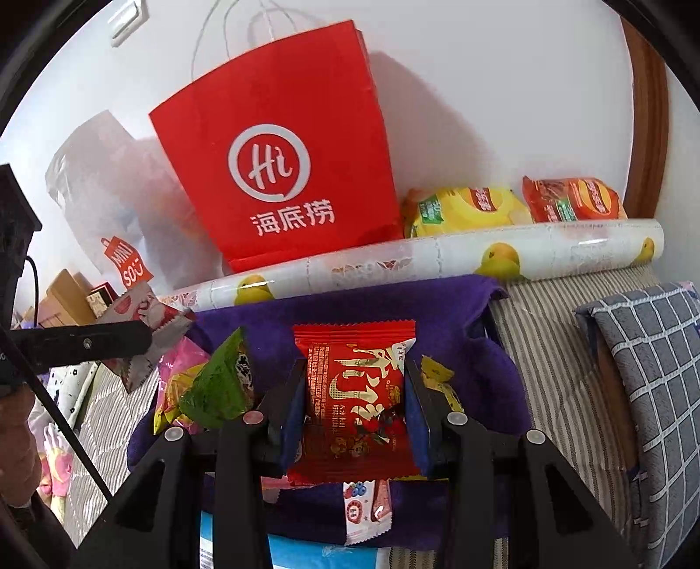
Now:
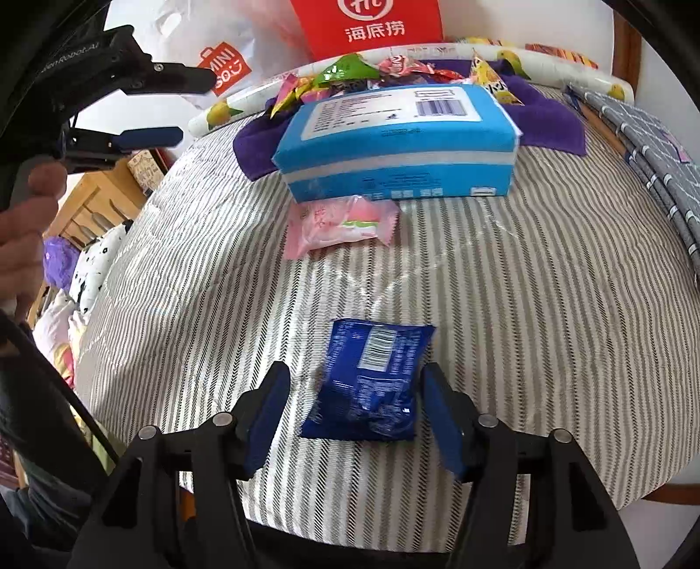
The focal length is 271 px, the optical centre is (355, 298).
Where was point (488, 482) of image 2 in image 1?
on the gripper
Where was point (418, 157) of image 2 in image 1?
out of view
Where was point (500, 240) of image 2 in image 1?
out of view
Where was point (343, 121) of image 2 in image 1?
out of view
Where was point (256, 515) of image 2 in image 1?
out of view
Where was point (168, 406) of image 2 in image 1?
out of view
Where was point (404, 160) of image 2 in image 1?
out of view
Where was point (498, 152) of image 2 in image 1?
out of view
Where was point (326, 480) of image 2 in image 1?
out of view
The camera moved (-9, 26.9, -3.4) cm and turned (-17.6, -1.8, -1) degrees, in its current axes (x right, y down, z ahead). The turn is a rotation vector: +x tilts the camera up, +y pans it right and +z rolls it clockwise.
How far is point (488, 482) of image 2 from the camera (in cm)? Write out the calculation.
Same point in image 1: it moves with the camera, so can't triangulate
Estimated depth ~ 4.9 cm
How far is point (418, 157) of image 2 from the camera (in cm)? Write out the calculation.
Same point in image 1: out of view, so can't triangulate
Estimated depth ~ 14.7 cm
